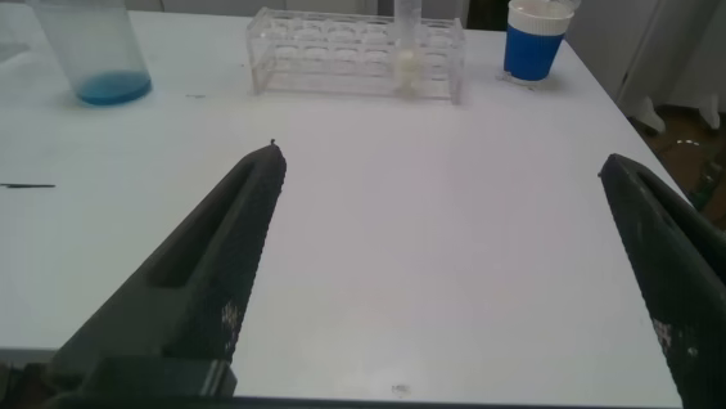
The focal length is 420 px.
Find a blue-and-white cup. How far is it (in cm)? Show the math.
Location: (541, 16)
Endpoints: (506, 37), (561, 41)
Apparent span = sqrt((561 - 506)**2 + (41 - 37)**2) = 55 px
Actual span ~ 6.6 cm
Depth = focal length * actual span / apparent span = 420 * 6.6 / 55 = 50.4 cm
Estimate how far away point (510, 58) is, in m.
0.53
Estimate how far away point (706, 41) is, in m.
1.72
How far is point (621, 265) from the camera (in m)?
0.32
